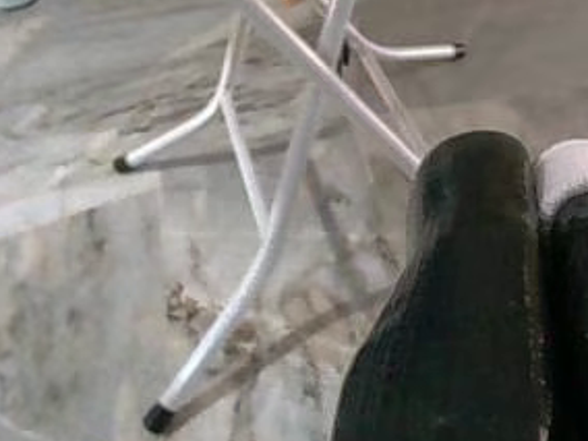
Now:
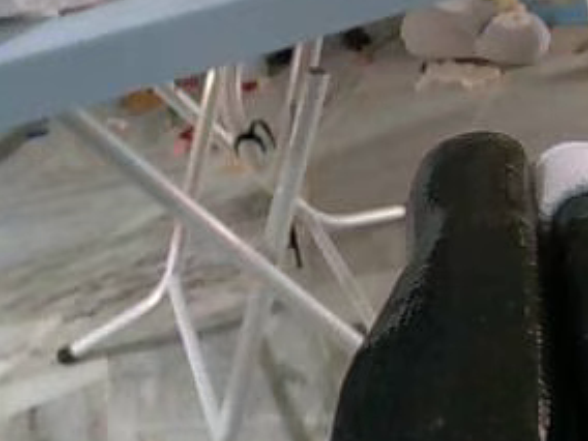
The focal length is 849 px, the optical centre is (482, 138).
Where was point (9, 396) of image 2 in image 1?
[69, 198]
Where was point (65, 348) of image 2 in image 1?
[120, 158]
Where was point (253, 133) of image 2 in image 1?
out of view
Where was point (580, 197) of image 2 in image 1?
on the gripper
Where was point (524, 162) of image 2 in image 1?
on the gripper
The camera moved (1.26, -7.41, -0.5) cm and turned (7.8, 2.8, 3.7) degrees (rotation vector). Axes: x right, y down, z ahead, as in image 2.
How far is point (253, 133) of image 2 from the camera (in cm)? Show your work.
In image 1: out of view, so can't triangulate
Estimated depth ≈ 100.1 cm
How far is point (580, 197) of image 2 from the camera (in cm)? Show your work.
In image 1: it moves with the camera, so can't triangulate
Estimated depth ≈ 8.4 cm
